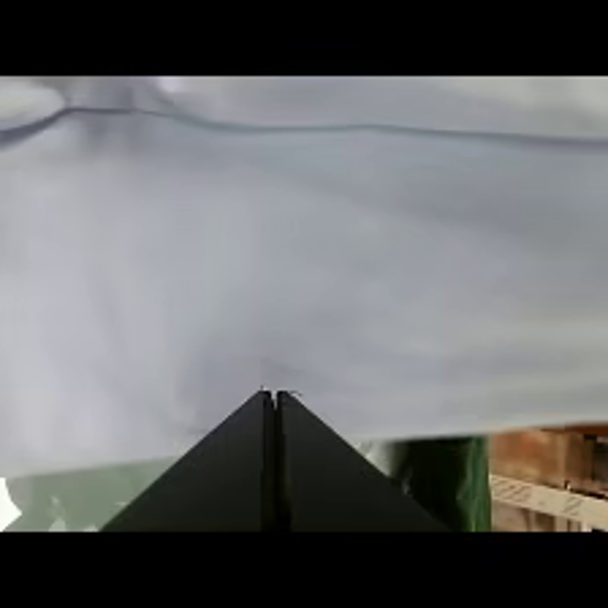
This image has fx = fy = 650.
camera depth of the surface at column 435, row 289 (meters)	0.39
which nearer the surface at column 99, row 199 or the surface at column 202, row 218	surface at column 99, row 199
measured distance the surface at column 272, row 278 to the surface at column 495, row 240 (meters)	0.14
